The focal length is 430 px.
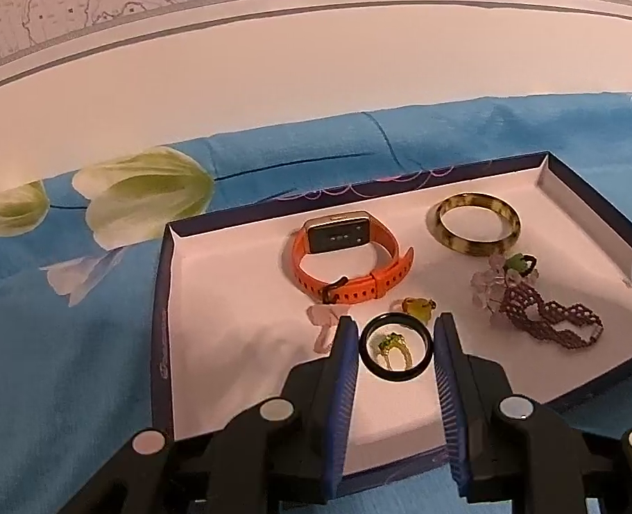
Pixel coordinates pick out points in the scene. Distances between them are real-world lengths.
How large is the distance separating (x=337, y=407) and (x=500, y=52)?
361mm

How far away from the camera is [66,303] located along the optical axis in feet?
0.878

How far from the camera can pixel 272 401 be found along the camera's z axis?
0.285ft

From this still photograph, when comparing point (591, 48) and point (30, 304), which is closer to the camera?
point (30, 304)

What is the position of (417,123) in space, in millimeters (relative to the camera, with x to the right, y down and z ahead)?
(85, -113, 344)

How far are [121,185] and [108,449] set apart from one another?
0.214m

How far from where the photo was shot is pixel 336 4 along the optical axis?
28.6 centimetres

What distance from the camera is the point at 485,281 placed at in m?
0.234

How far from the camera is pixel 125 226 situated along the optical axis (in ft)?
1.120

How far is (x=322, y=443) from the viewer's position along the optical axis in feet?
0.254

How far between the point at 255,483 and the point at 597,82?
19.06 inches

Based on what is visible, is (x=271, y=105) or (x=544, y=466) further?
(x=271, y=105)

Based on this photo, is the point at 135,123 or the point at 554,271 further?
the point at 135,123

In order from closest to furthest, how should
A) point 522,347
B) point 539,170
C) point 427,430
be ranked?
point 427,430 → point 522,347 → point 539,170

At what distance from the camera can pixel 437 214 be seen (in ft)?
0.939

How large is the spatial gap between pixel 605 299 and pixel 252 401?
0.712 feet

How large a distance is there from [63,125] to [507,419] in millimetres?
371

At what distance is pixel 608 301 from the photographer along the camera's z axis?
22.0cm

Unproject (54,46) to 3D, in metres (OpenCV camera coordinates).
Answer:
(-0.217, -0.155, 0.262)

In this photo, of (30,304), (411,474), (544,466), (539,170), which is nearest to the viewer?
(544,466)

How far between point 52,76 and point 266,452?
1.117ft

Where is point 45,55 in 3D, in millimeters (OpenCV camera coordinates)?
(-227, -150, 264)

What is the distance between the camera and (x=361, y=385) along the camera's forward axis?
0.684ft
